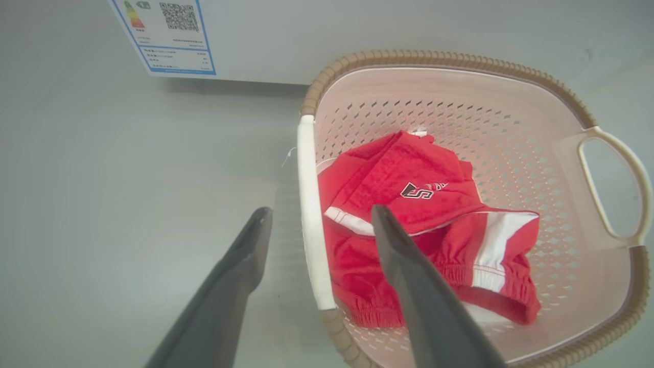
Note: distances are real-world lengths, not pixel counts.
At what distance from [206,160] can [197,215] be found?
0.236 feet

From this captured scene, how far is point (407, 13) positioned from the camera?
9.40 inches

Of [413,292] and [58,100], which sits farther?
[58,100]

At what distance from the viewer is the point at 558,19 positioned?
0.252 meters

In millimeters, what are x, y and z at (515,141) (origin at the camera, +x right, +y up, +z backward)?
(228, 67, -299)

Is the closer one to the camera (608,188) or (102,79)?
(102,79)

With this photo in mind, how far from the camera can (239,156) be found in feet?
1.090

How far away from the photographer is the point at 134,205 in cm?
28.7

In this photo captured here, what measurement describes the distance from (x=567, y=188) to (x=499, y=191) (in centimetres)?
7.4

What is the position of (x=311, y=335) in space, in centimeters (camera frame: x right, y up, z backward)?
(-1.9, -16.4, -29.6)

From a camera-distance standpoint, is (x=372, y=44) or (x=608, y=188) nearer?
(x=372, y=44)

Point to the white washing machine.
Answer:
(255, 46)

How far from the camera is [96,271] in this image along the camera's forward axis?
0.261 m

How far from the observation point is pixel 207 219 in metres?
0.302

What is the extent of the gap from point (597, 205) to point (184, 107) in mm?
486

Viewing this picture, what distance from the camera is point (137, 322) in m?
0.257

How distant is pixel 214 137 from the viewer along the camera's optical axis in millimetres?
331

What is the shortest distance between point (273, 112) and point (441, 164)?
23.7 centimetres
